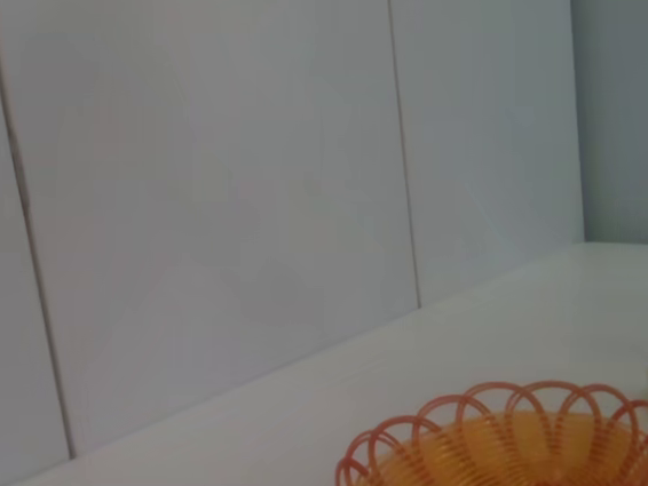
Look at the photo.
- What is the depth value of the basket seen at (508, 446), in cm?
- 38.7 centimeters.
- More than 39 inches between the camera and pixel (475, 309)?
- No
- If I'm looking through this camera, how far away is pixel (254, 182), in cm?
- About 59.0 centimeters from the camera.
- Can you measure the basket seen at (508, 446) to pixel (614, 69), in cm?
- They're about 70.8 centimeters apart.
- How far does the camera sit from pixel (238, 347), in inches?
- About 23.3 inches from the camera.
